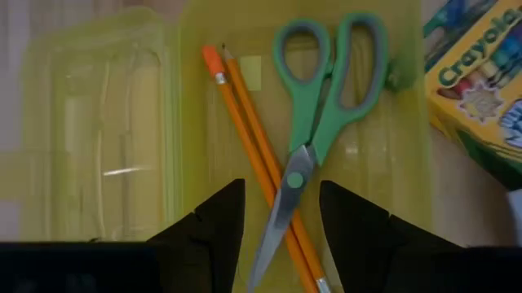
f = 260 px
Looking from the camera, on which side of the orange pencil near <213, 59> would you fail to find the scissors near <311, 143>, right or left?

left

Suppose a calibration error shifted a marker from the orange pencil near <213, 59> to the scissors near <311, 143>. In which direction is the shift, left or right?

right

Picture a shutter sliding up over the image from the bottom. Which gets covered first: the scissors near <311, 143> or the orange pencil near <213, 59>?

the scissors

